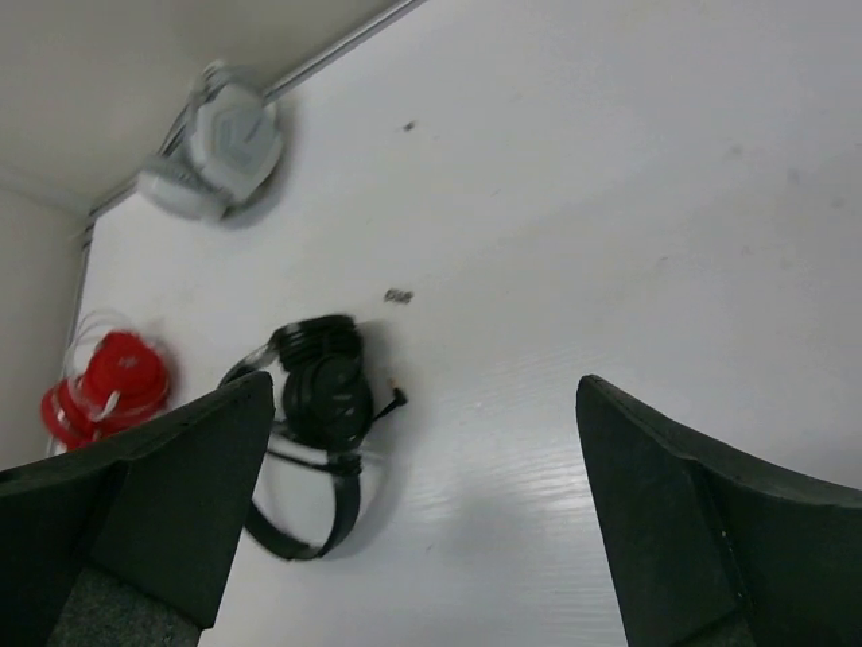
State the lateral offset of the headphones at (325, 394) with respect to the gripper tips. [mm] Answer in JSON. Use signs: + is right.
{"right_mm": -77}
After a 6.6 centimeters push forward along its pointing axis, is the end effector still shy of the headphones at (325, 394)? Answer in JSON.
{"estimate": true}
